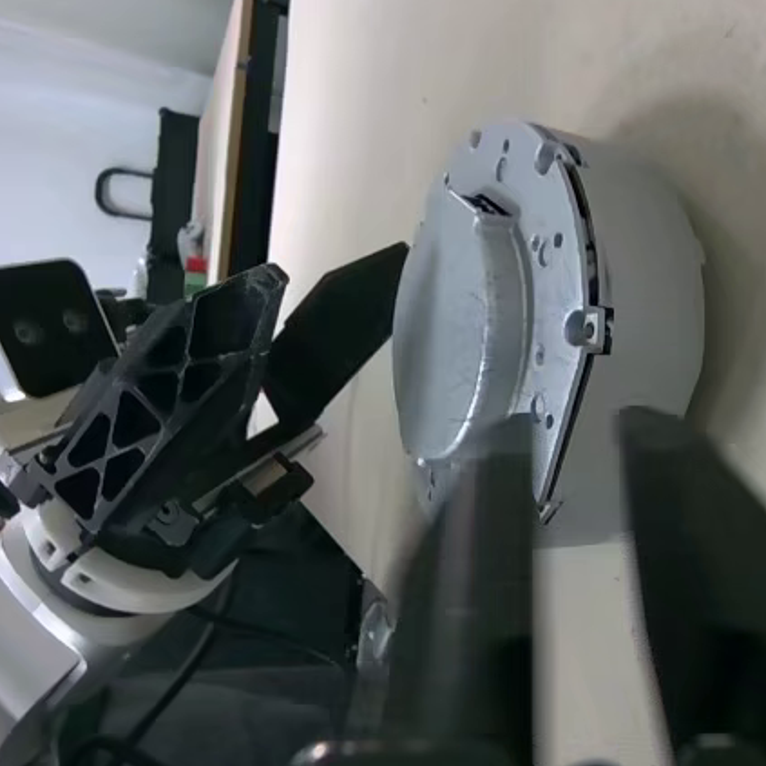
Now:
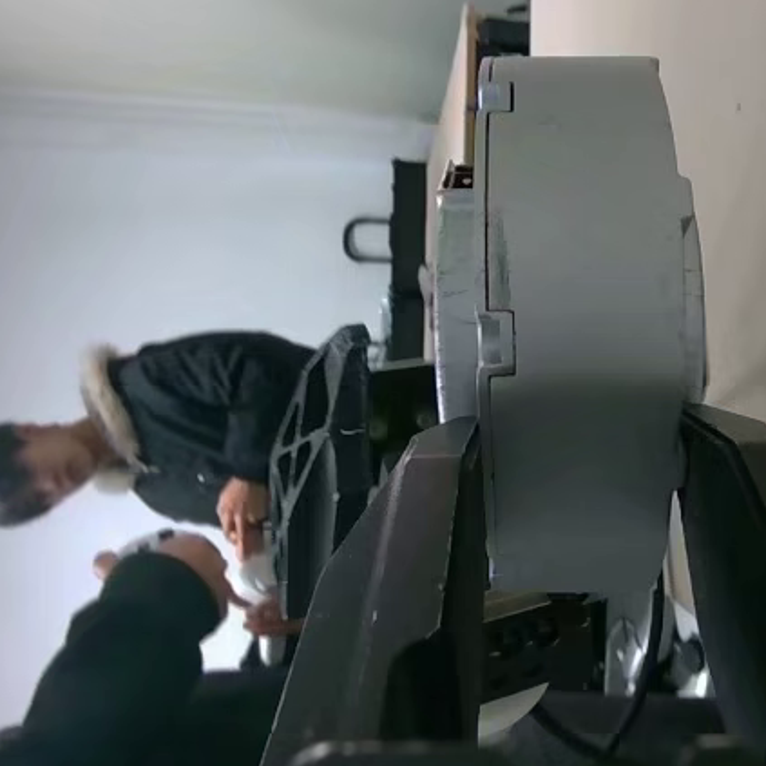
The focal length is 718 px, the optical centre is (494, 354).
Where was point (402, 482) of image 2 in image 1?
on the gripper
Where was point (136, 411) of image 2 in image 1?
out of view
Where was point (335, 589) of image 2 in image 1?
on the gripper
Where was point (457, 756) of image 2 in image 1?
on the gripper
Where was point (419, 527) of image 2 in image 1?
on the gripper
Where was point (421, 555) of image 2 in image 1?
on the gripper
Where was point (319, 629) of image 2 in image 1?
on the gripper
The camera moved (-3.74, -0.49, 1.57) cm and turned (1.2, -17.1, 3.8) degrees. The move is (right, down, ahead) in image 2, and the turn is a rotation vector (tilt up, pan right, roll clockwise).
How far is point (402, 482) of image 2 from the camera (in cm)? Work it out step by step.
Same point in image 1: it moves with the camera, so can't triangulate
Estimated depth: about 7.6 cm
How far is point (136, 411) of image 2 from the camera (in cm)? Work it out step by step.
Same point in image 1: out of view, so can't triangulate
Estimated depth: about 114.3 cm
